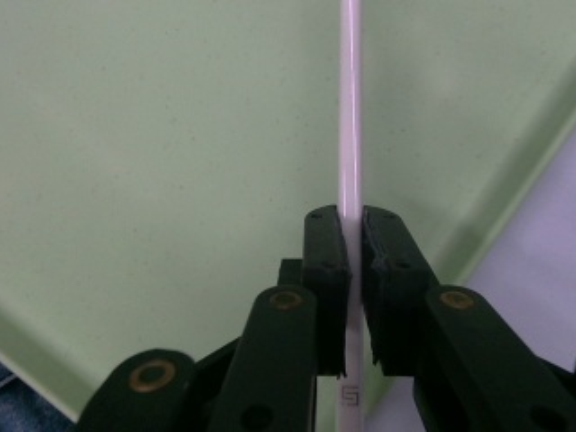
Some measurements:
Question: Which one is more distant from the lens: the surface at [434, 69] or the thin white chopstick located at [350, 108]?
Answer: The surface at [434, 69]

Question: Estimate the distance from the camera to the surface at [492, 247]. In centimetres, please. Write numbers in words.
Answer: Twelve centimetres

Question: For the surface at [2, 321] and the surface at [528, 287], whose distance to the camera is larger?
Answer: The surface at [2, 321]

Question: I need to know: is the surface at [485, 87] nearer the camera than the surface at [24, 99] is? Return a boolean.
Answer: True

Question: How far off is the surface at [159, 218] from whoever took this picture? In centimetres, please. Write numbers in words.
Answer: Fourteen centimetres

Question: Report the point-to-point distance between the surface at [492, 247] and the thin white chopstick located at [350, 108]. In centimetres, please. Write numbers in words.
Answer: Seven centimetres

